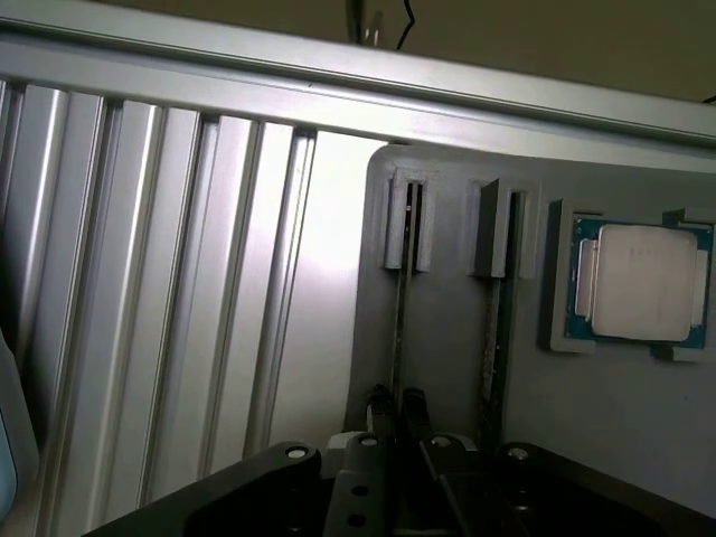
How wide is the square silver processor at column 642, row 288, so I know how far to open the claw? about 1.9 inches
